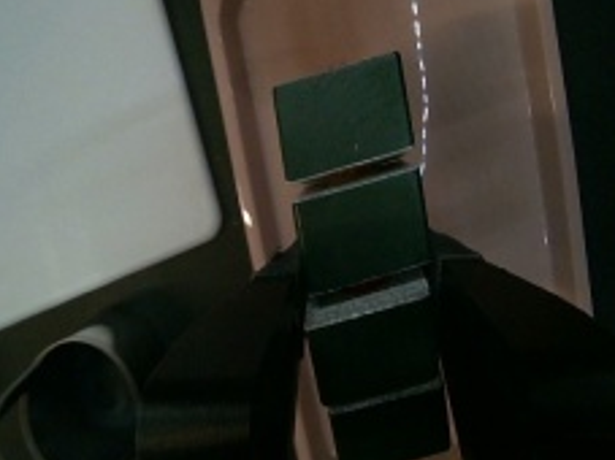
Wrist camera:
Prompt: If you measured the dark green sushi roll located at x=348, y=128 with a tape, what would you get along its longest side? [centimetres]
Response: 3.1 cm or so.

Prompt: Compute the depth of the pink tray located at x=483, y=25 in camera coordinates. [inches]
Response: 7.7 in.

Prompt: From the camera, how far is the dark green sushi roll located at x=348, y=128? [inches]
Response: The depth is 4.1 in.

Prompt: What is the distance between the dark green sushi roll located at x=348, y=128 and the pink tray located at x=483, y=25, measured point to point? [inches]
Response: About 4.8 in apart.

